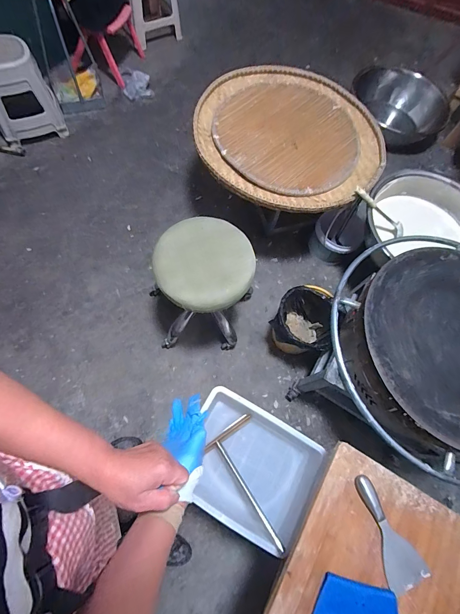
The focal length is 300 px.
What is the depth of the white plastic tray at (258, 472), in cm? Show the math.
Opposite edges: (202, 408), (319, 478)
True size ≈ 37.5 cm
Apparent size = sqrt((319 - 202)^2 + (478 - 408)^2) = 136 px
Distance = focal length * true size / apparent size = 300 * 37.5 / 136 = 82.7 cm
